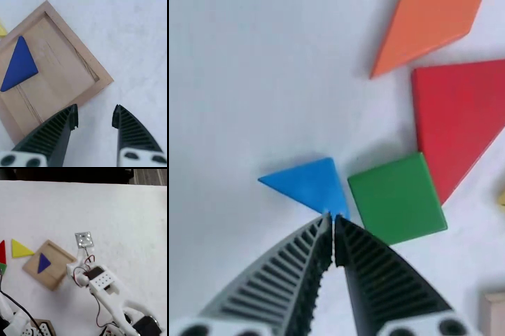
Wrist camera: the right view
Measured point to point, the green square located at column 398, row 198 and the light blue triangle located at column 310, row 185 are 3.8 cm apart.
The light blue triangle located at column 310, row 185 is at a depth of 13.4 cm.
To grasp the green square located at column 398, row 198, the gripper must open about 3.3 cm.
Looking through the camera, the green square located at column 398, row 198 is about 13.4 cm away.
